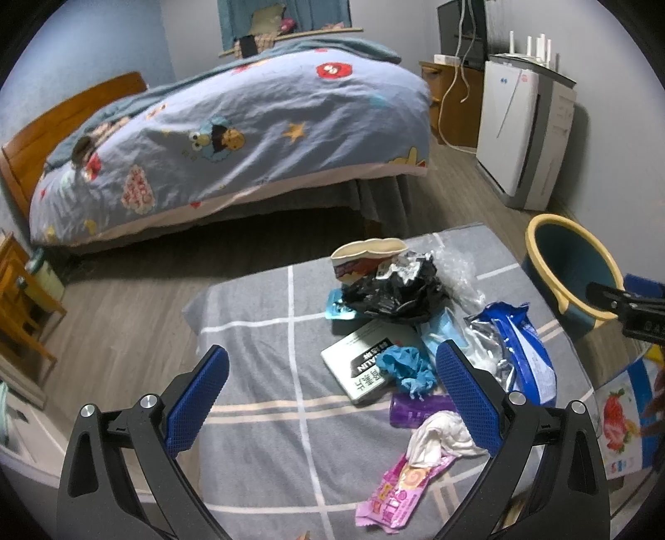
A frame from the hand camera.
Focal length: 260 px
What is the range offset of the surface at (136,364) behind the surface at (321,327), in cm?
22 centimetres
What's the distance to the surface at (242,317) from the camera position, in cm?
34 centimetres
Which sits in front relative to the camera, the surface at (235,368) or the surface at (190,403)?
The surface at (190,403)
Could you check if the surface at (218,285) is closer to the camera than 31 centimetres? (yes/no)
No
What's the depth of the surface at (426,308) in this frame, in cm?
26 centimetres
